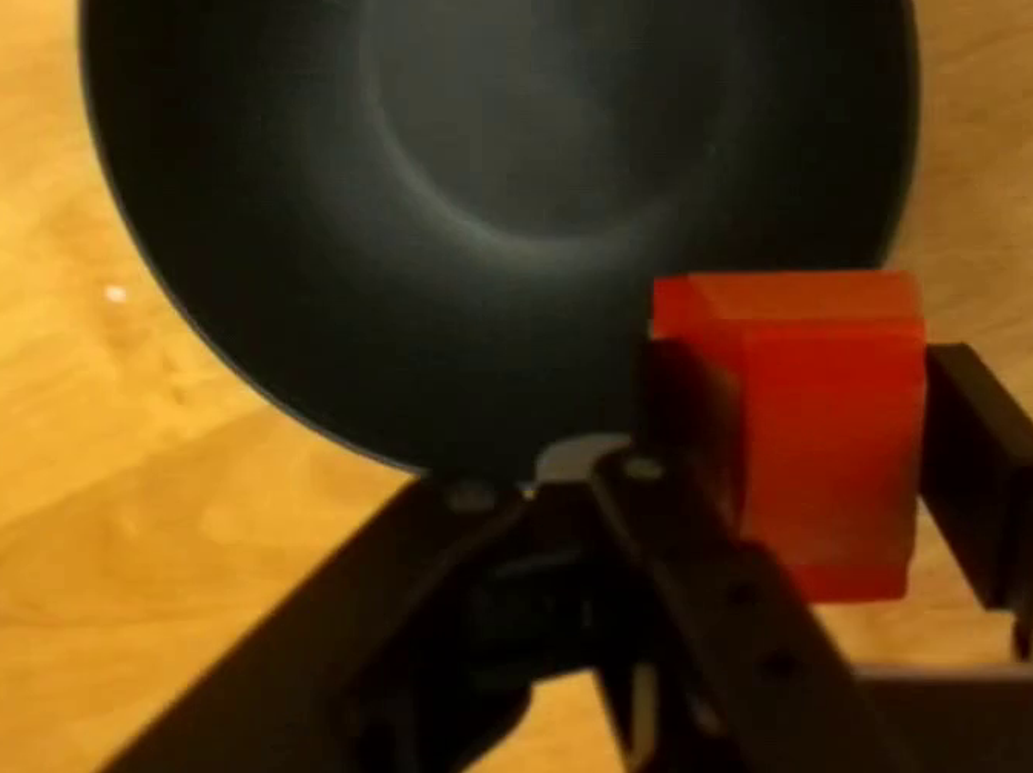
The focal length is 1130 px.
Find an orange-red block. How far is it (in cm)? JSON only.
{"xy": [834, 453], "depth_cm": 14.1}
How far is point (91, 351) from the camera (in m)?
0.346
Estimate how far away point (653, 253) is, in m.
0.289
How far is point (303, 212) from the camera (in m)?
0.279
